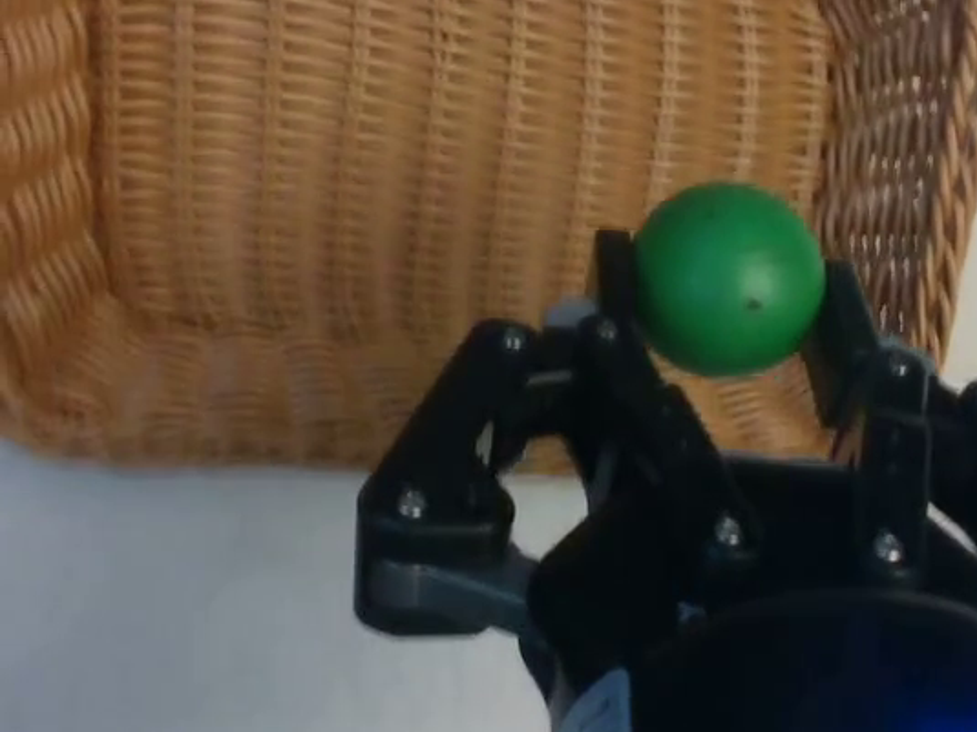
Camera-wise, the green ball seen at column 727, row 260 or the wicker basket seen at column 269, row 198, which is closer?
The green ball.
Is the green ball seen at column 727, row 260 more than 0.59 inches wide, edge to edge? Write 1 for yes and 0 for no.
1
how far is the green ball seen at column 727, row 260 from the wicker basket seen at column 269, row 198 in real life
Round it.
Roughly 8 inches.
